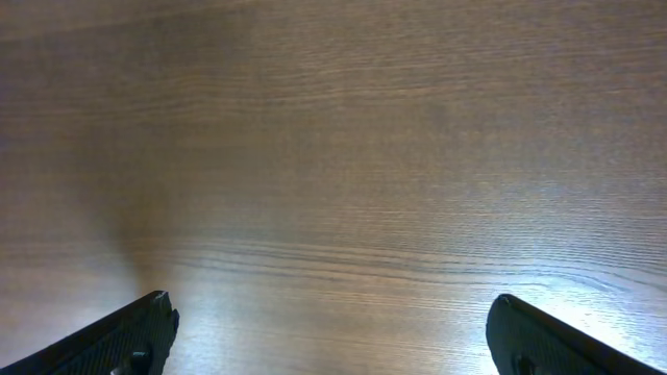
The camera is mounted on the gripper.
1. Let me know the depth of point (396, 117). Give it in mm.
312 mm
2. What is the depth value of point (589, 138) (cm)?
28.1 cm
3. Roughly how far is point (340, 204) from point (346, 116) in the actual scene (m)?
0.086 m
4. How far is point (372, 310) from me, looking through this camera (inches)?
13.5 in
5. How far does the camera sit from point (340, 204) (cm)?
33.5 cm
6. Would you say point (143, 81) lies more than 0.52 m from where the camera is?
nope
